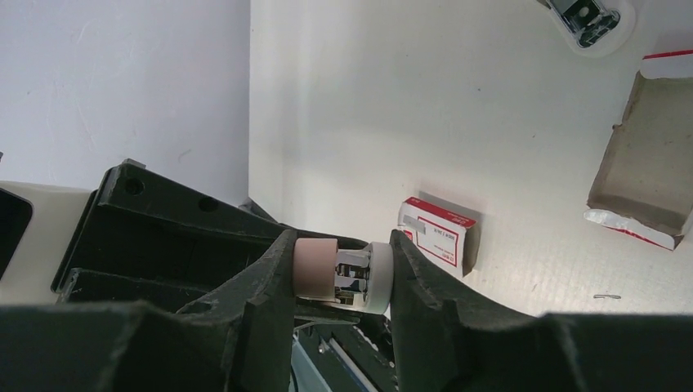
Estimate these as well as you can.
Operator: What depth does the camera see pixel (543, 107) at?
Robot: around 20.0 centimetres
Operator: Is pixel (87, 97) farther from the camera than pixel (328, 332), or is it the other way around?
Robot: pixel (87, 97)
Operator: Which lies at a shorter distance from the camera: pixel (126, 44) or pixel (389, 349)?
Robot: pixel (389, 349)
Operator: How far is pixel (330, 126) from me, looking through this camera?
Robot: around 42.0 centimetres
